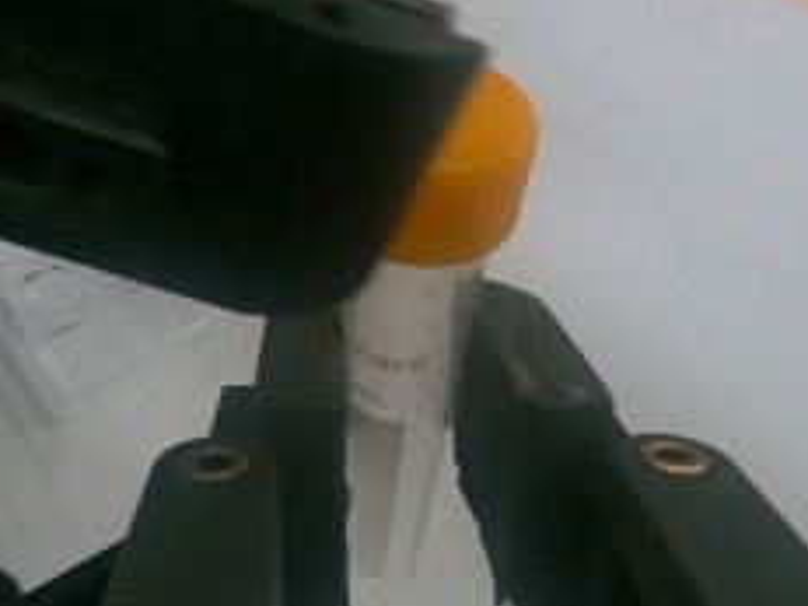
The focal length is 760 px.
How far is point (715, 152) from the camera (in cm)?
29.0
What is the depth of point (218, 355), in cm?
23.0
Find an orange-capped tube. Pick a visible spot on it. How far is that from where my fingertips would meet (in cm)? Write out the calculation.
Where the fingertips would meet: at (405, 398), depth ≈ 11.2 cm
Orange-capped tube: at (410, 310), depth ≈ 8.1 cm
Ahead = object depth − fingertip depth = 8.1 − 11.2 = -3.1 cm
Right of the fingertips ≈ -0.2 cm
Down from the fingertips ≈ -1.1 cm
Distance = √(ahead² + right² + down²) = √((-3.1)² + (-0.2)² + (-1.1)²) = 3.3 cm
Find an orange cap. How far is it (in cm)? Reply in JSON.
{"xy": [463, 215], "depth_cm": 7.0}
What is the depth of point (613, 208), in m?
0.27
